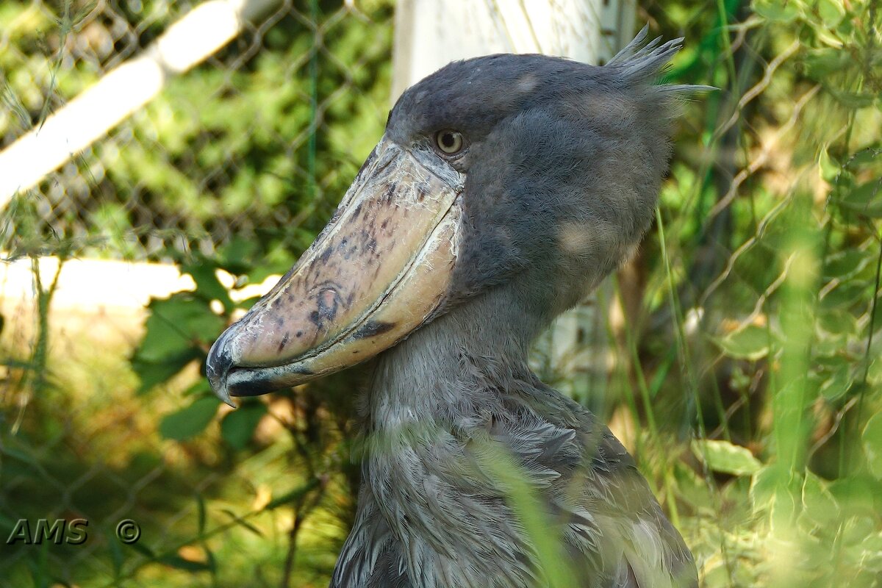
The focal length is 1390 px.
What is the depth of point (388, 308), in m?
0.74
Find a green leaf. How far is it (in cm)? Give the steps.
Position in the image: (173, 337)
Opposite edges: (138, 392), (203, 300)
Apparent size = sqrt((203 - 138)^2 + (392 - 300)^2) = 113 px
Actual size ≈ 8.0 cm
Depth = focal length * actual size / apparent size = 1390 * 8.0 / 113 = 98.4 cm
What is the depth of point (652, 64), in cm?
76.9
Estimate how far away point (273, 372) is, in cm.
73.5
